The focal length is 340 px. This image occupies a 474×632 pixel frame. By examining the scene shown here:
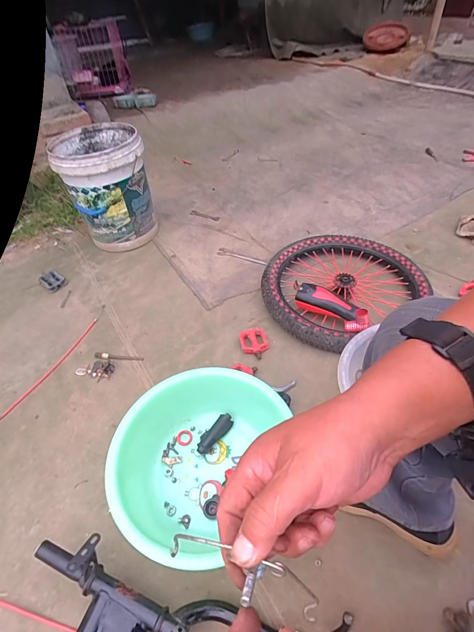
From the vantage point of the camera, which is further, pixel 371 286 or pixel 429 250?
pixel 429 250

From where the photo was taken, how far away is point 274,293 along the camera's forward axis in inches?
40.02

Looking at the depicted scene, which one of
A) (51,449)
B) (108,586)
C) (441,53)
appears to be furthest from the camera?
(441,53)

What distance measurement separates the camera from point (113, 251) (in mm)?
1300

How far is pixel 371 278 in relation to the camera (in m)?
1.035

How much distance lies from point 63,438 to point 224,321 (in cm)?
50.7

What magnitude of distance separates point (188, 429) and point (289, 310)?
42.5cm

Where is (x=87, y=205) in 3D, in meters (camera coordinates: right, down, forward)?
(-0.511, -0.377, 1.166)

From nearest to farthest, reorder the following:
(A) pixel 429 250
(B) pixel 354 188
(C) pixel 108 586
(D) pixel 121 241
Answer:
(C) pixel 108 586 → (A) pixel 429 250 → (D) pixel 121 241 → (B) pixel 354 188

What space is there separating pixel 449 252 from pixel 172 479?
1090 millimetres

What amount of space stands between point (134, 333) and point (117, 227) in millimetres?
451

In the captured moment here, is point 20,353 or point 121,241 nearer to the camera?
point 20,353

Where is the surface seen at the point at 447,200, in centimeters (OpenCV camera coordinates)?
(81.5, -44.6, 132.1)

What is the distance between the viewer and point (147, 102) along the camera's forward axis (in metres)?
2.191

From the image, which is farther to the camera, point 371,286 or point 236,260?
point 236,260

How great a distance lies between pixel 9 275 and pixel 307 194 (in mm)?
1247

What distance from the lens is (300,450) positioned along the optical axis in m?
0.208

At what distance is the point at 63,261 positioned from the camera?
4.206 ft

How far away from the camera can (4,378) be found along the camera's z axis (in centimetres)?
91.2

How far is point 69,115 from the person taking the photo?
5.350ft

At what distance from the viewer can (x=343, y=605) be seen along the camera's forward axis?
0.561m

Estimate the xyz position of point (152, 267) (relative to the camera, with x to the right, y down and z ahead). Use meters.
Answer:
(-0.304, -0.174, 1.235)

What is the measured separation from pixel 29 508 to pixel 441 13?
264.9 centimetres
